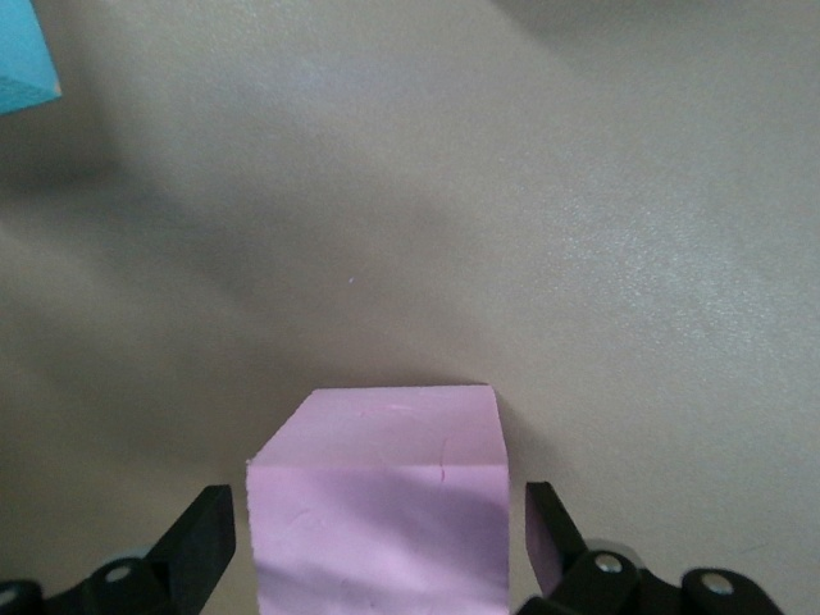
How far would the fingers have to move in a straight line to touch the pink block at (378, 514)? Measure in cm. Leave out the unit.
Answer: 4.8
